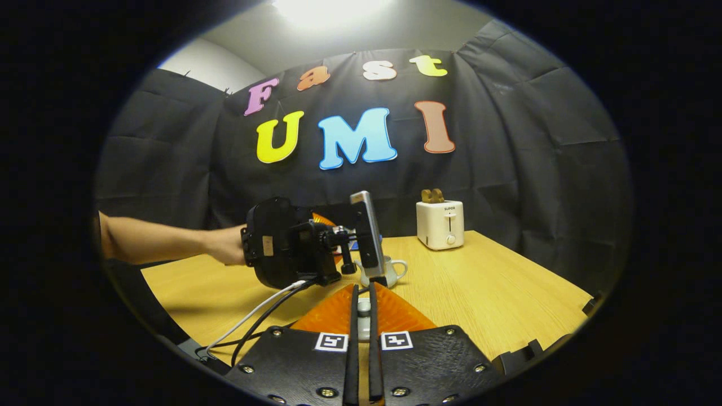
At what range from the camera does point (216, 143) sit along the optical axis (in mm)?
780

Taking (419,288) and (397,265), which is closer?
(419,288)

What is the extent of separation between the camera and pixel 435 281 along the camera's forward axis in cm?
33.3

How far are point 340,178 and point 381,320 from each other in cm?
72.6

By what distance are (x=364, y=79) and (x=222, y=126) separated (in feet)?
3.021

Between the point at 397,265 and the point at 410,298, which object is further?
the point at 397,265

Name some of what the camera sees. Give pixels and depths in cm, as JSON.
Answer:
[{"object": "lid", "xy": [364, 307], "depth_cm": 9.8}]

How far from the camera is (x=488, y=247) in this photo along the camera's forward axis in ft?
1.527

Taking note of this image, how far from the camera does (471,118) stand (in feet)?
2.163

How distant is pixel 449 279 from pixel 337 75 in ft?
3.765

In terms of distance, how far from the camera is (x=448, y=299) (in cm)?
25.7

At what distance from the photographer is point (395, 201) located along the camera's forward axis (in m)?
0.742

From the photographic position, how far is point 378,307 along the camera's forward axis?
99 millimetres

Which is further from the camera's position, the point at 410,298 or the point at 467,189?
the point at 467,189

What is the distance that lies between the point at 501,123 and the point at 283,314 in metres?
1.134

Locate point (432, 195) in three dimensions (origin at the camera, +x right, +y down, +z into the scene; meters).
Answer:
(0.243, -0.044, 0.587)

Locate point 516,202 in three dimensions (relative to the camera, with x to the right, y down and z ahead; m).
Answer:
(0.684, -0.023, 0.586)

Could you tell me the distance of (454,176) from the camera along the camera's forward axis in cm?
70.3
